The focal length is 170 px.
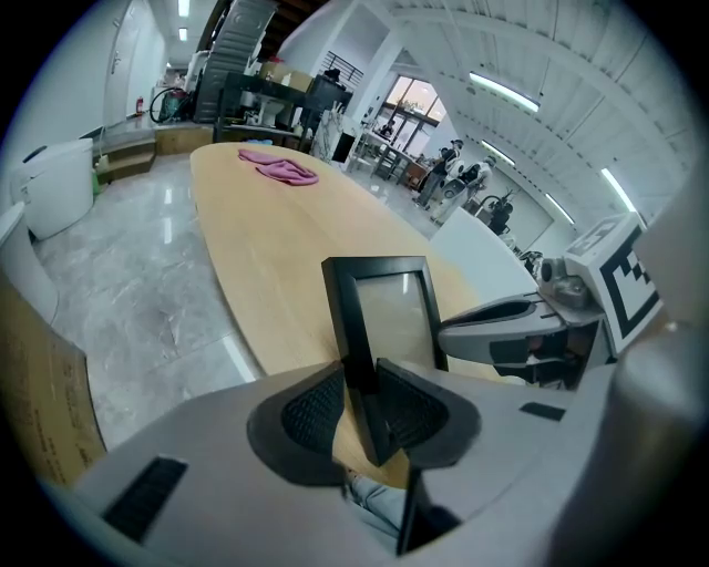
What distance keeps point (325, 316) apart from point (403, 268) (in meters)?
0.09

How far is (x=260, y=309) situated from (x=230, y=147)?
0.57m

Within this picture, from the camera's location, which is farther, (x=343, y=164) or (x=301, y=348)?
(x=343, y=164)

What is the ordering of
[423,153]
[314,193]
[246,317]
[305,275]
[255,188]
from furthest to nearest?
[423,153] → [314,193] → [255,188] → [305,275] → [246,317]

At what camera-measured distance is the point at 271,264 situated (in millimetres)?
173

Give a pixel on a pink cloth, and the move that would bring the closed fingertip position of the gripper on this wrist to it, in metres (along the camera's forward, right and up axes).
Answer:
(279, 167), offset (0.218, -0.193, 0.319)

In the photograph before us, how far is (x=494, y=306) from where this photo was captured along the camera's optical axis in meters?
0.14

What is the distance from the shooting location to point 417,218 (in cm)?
245.0

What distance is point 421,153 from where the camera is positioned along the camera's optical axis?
371.1 centimetres

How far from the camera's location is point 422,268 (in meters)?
0.15

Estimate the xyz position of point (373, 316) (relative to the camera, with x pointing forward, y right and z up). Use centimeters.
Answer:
(12.1, 1.2, -2.6)

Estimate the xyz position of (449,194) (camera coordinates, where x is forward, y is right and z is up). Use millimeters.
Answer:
(2591, 1629, 1551)

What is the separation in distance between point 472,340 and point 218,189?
39.7cm

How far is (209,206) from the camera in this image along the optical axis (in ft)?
0.60

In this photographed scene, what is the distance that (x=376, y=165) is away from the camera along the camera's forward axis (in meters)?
3.30

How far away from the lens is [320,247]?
22.8 cm

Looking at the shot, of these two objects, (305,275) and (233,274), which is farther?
(305,275)

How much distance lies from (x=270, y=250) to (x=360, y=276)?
0.428ft
